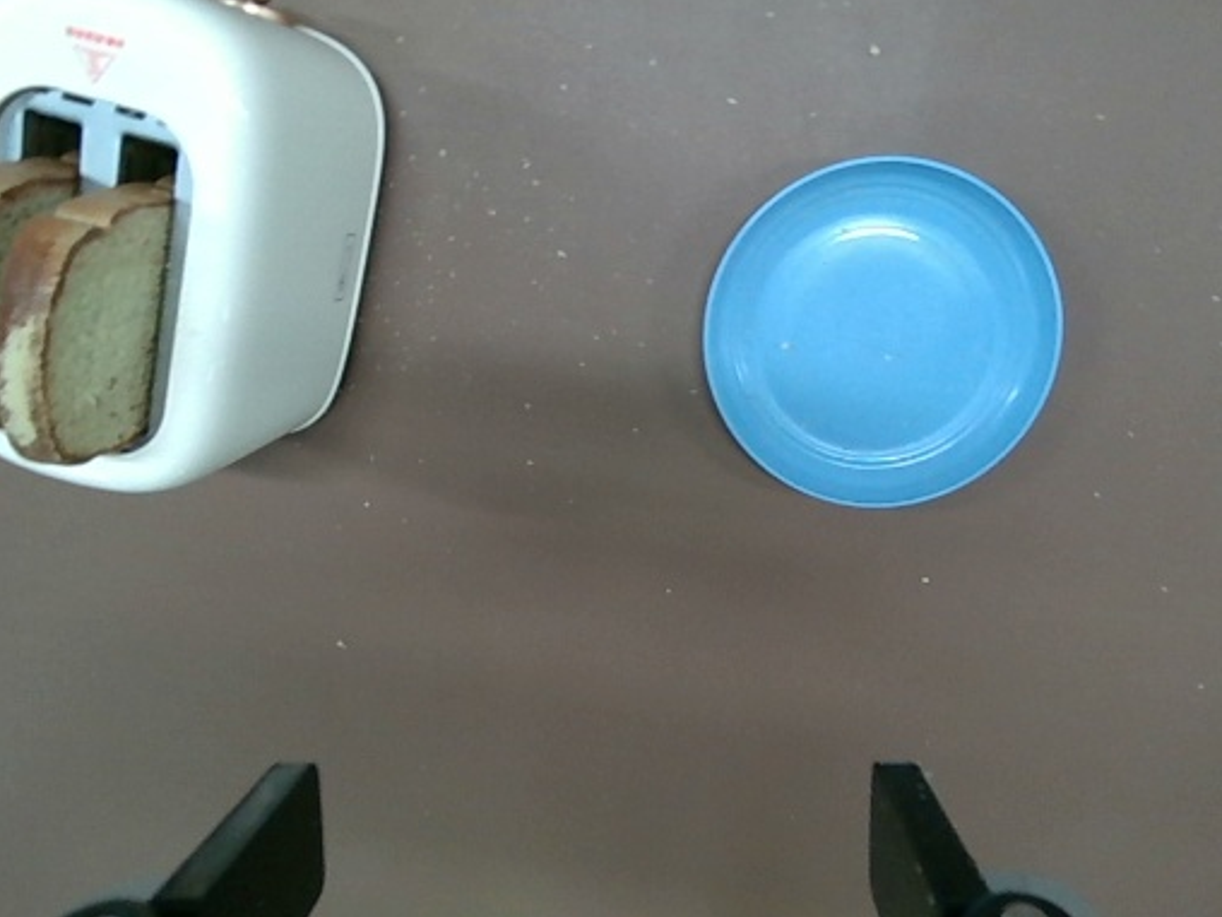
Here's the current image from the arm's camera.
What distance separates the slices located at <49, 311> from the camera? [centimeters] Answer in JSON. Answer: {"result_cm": 32.8}
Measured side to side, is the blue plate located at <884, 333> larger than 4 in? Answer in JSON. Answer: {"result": true}
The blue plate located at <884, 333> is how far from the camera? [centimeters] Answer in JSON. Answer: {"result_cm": 53.7}
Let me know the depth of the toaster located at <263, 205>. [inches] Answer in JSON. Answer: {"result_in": 15.9}
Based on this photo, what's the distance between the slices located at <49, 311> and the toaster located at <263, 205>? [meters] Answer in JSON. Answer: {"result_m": 0.104}
